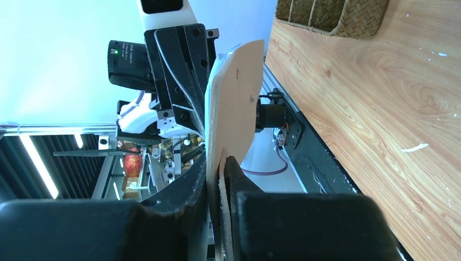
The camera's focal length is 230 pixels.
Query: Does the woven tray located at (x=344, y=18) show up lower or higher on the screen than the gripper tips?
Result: higher
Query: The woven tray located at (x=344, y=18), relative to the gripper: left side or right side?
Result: right
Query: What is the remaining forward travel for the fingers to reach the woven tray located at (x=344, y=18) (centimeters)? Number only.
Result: 22.5
